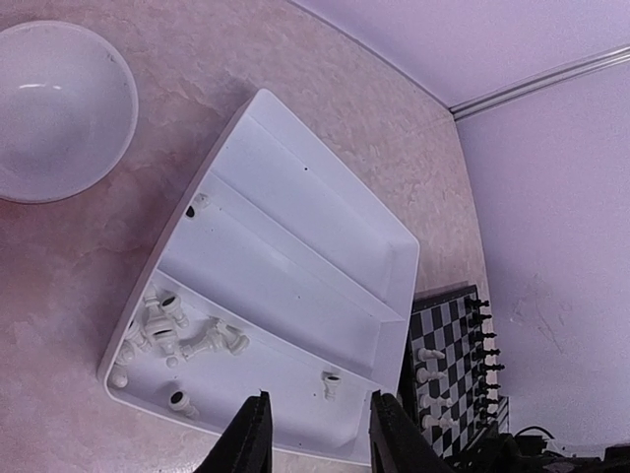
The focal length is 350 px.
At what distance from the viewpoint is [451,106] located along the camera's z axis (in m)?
0.812

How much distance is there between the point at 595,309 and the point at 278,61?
77.3 centimetres

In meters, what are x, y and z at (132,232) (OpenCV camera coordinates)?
(-0.127, -0.003, 0.217)

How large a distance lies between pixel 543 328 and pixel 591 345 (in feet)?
0.411

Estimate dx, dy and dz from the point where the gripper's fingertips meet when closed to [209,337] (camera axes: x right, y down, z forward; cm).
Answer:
(-7.7, 2.1, 13.9)

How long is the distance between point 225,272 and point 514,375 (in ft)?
2.511

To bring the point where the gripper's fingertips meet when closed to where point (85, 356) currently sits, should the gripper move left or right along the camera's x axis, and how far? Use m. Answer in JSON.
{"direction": "left", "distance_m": 0.146}

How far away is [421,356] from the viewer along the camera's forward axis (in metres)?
0.403

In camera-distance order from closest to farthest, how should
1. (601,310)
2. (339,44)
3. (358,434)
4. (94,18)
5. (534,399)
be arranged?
(94,18), (358,434), (339,44), (601,310), (534,399)

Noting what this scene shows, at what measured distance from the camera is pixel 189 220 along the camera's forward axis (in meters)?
0.248

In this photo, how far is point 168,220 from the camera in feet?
0.784

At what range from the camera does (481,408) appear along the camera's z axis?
540 millimetres

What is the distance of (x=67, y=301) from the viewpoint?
176 millimetres

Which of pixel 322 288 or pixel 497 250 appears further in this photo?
pixel 497 250

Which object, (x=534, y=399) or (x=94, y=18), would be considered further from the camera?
(x=534, y=399)

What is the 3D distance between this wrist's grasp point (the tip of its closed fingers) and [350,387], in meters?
0.261

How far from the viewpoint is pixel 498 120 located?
76.1cm

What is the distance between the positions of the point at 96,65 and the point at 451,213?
59.5 cm

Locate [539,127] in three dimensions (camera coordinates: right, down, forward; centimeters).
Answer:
(53.2, -26.0, 68.2)

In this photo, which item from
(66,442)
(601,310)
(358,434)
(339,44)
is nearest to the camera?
(66,442)

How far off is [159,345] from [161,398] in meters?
0.037

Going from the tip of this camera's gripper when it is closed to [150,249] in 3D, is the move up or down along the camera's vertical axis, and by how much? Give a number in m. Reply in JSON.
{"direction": "up", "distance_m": 0.042}

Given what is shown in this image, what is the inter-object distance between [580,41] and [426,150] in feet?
1.487

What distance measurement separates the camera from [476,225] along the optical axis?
0.712m

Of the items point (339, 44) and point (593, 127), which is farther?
point (593, 127)

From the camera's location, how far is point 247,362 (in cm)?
25.6

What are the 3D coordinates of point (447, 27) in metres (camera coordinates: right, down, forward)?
(0.233, -0.372, 0.510)
